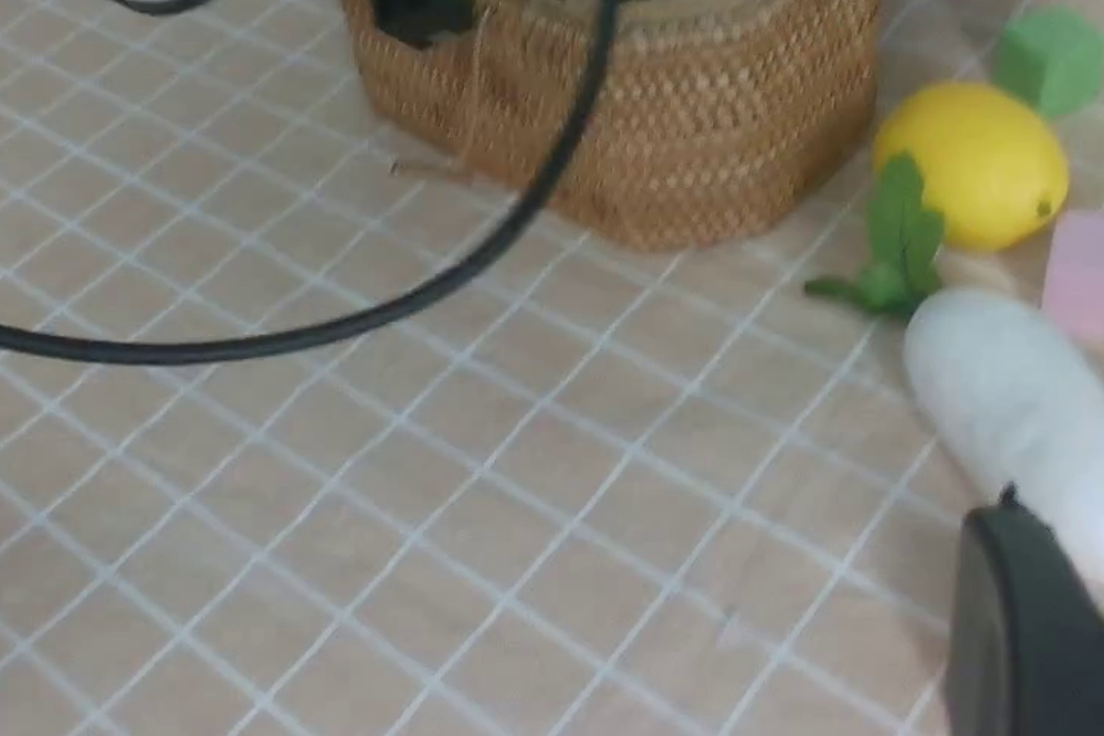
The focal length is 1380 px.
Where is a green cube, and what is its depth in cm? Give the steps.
Position in the image: (1051, 60)
Endpoints: (1006, 28), (1099, 90)
Apparent span = sqrt((1099 - 1006)^2 + (90 - 28)^2) = 112 px
Physical span ≈ 5.3 cm
Distance = focal length * physical span / apparent span = 1380 * 5.3 / 112 = 65.3 cm
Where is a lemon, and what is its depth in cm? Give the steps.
Position in the image: (982, 144)
Endpoints: (912, 96), (1040, 227)
Apparent span = sqrt((1040 - 912)^2 + (227 - 96)^2) = 183 px
Physical span ≈ 7.7 cm
Distance = focal length * physical span / apparent span = 1380 * 7.7 / 183 = 58.1 cm
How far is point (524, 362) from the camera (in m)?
0.603
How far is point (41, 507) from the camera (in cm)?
58.5
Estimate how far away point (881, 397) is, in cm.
55.8
